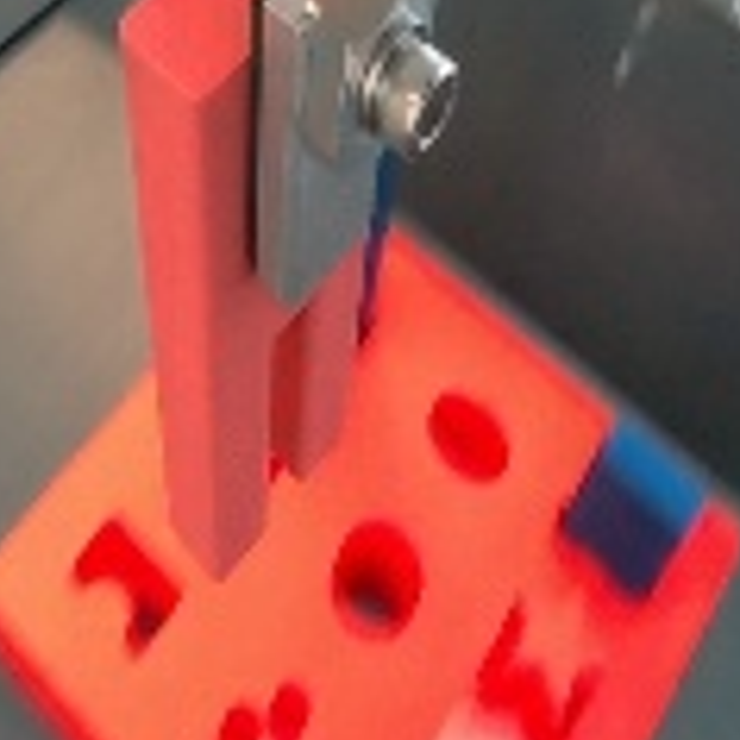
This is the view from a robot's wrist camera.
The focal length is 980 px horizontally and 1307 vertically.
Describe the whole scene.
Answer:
A flat orange-red board with several shaped cutouts, some round and some irregular, sits on a grey surface. A blue piece sits near its right-hand corner. Reddish-pink angular parts and a metal piece with a bolt reach in from the top, above the board.
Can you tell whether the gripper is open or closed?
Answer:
It isn't clear from this view, as only part of what may be the gripper is visible.
How far is the board at pixel <134, 661> from the point at pixel <228, 335>, in centimetres?
Answer:
approximately 24.6 cm
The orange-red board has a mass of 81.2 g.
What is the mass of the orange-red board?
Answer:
81.2 g
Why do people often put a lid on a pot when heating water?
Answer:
A lid keeps heat in, so the water boils sooner.
Give me the depth of the spot at pixel <241, 580>. (Unit: centimetres)
Answer:
approximately 39.4 cm
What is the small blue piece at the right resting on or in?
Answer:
The orange-red board
For this image, is the camera closer to the point at pixel <228, 335> or not, when compared with the board at pixel <134, 661>?
Answer:
yep
